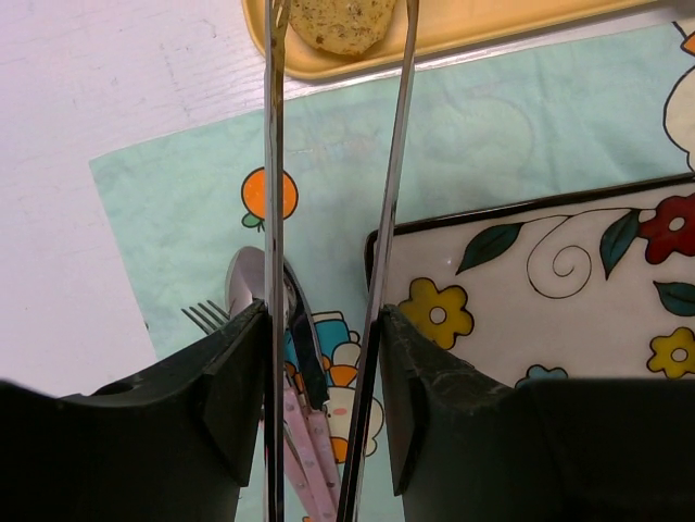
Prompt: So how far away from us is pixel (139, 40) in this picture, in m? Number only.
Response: 0.243

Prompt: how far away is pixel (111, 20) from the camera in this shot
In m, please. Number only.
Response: 0.242

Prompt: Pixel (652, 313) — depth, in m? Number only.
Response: 0.248

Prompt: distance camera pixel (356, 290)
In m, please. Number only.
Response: 0.270

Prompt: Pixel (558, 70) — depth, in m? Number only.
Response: 0.225

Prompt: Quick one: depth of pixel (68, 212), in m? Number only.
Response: 0.278

